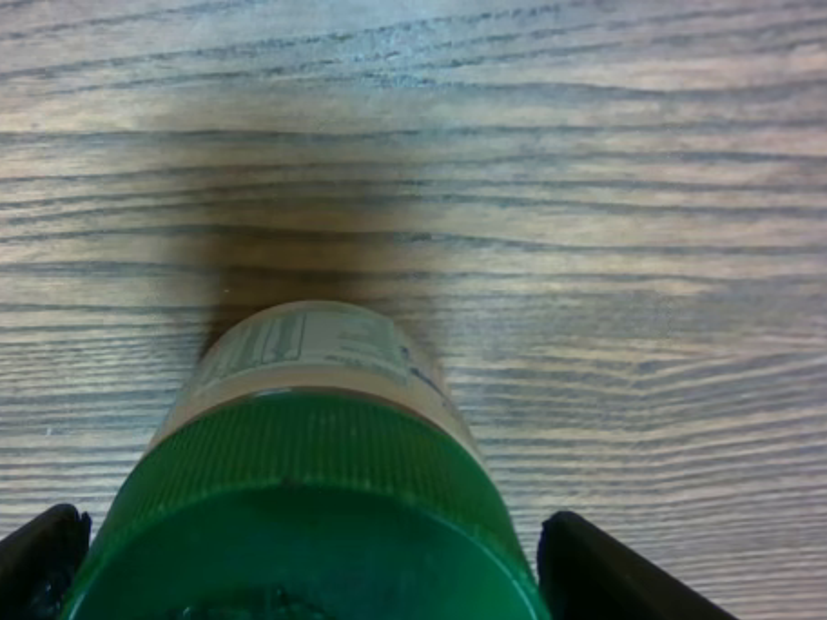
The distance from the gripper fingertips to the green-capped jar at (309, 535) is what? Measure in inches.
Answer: 1.2
